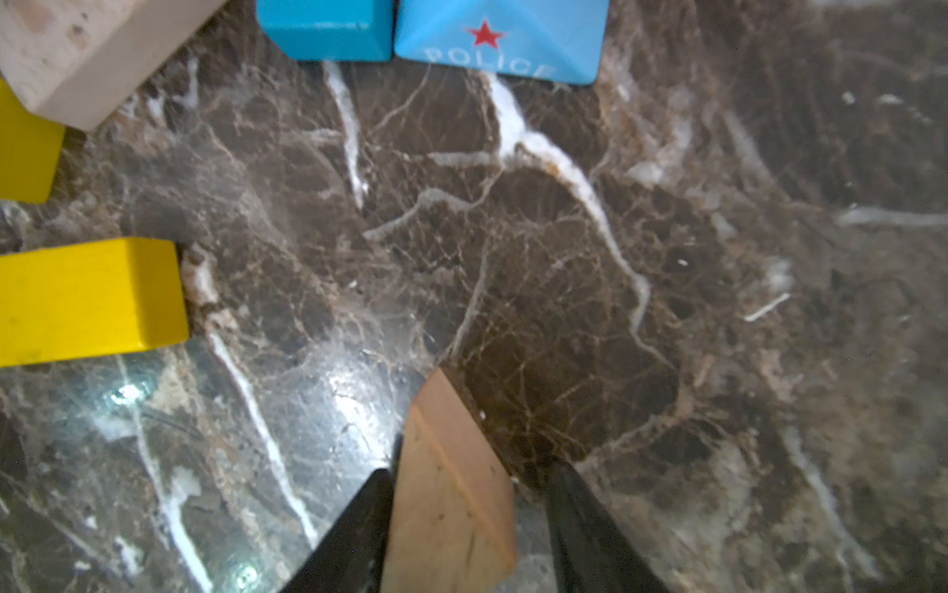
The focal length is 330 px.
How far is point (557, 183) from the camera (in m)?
0.09
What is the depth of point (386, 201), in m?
0.10
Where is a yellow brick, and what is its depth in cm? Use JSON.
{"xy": [90, 299], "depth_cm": 8.9}
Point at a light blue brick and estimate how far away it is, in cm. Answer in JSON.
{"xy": [317, 29], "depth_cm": 8.0}
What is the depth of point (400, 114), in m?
0.09
